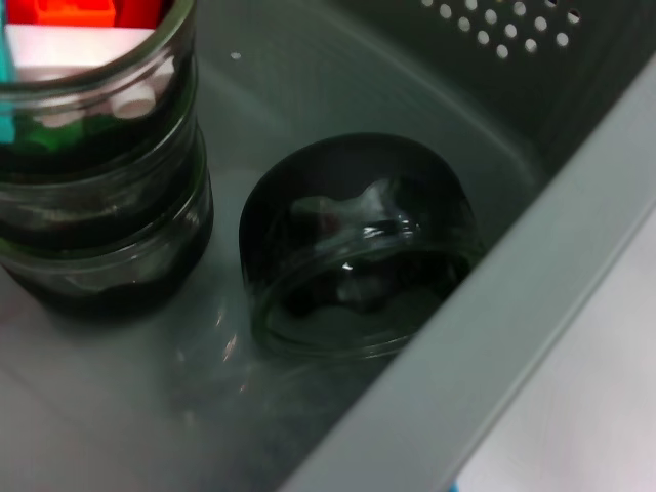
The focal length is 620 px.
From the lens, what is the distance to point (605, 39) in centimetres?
22.2

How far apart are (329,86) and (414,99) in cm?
3.9

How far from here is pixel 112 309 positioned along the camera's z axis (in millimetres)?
207

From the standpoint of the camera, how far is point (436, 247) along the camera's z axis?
0.558 ft

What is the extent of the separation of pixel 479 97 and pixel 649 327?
4.61 inches

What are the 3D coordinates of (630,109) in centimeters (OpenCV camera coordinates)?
(3.9, -1.8, 8.0)

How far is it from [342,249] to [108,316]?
9.4cm

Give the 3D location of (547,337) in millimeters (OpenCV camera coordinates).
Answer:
(23, 9, 64)

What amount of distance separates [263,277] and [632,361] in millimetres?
143

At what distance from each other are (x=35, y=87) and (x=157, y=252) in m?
0.08

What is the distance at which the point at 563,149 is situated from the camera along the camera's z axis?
0.855 ft

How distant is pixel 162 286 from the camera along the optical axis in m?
0.21

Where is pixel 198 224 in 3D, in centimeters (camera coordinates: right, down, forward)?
(-4.1, -0.8, 20.6)

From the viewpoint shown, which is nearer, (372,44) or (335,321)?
(335,321)

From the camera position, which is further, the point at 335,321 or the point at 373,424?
the point at 335,321

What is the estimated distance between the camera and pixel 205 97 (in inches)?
10.92

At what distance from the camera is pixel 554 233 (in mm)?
70

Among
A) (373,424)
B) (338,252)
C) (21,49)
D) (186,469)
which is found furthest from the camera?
(186,469)

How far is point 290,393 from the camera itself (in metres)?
0.21

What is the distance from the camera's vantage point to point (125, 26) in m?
0.13

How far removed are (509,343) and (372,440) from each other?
0.02 metres

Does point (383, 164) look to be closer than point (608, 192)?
No

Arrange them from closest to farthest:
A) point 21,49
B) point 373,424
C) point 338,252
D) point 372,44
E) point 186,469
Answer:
point 373,424 < point 21,49 < point 338,252 < point 186,469 < point 372,44
